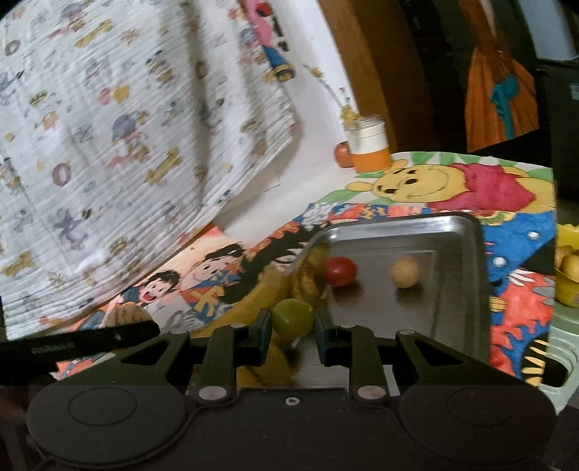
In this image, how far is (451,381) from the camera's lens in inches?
2.15

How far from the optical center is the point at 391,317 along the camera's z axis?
202 millimetres

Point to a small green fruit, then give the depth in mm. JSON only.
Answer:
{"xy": [291, 316], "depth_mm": 134}

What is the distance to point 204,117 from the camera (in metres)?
0.41

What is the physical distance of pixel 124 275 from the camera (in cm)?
37.6

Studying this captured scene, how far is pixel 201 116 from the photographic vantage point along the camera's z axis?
1.315 ft

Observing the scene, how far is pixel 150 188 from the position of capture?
14.68 inches

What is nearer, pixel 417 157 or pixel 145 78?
pixel 145 78

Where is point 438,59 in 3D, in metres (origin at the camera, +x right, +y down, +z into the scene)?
(0.405, -0.528, 0.531)

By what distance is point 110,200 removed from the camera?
33.8 centimetres

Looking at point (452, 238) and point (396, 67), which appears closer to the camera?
point (452, 238)

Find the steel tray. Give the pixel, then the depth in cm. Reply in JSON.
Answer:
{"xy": [448, 232], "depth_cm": 25.3}

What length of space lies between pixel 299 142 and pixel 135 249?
1.292 ft

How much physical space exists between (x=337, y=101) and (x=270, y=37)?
22.4cm

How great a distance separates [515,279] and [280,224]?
34.8 centimetres

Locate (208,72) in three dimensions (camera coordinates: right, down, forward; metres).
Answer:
(-0.150, -0.317, 0.391)

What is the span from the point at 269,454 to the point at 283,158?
55.4cm

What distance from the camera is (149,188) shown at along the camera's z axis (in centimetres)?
37.2

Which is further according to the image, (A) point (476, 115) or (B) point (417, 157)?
(A) point (476, 115)
